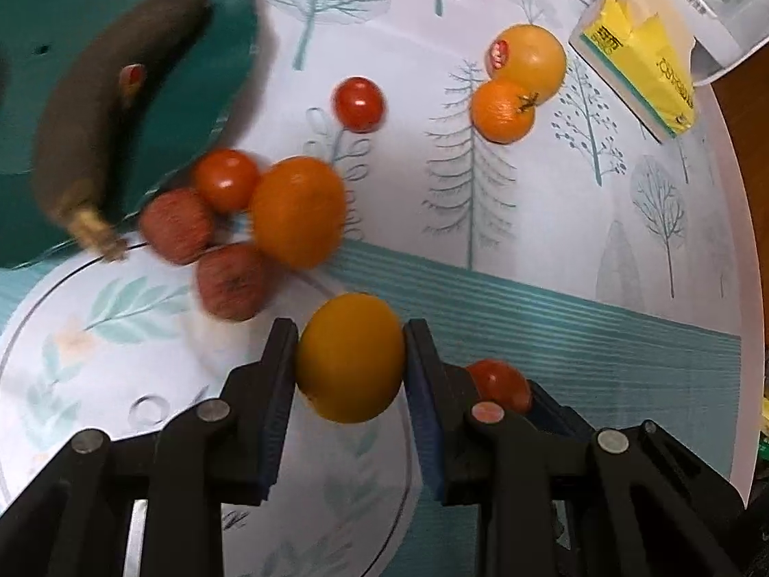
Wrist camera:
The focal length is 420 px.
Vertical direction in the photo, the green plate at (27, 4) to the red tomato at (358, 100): down.
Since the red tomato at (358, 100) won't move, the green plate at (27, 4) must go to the right in the image to meet it.
